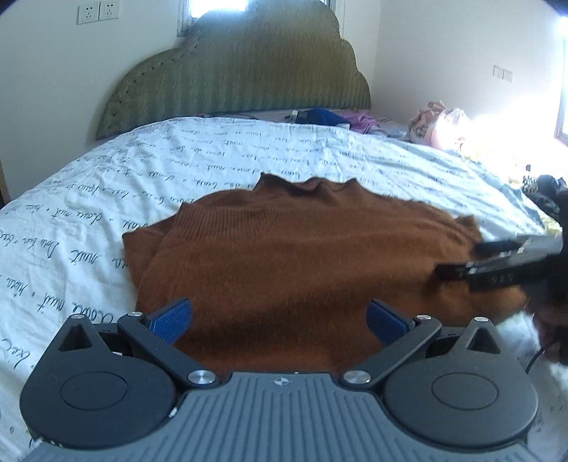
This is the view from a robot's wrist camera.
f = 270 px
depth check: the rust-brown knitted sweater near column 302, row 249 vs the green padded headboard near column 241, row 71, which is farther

the green padded headboard

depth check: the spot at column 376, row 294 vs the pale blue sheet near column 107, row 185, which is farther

the pale blue sheet near column 107, row 185

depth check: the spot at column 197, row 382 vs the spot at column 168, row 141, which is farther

the spot at column 168, row 141

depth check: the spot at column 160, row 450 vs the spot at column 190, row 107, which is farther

the spot at column 190, row 107

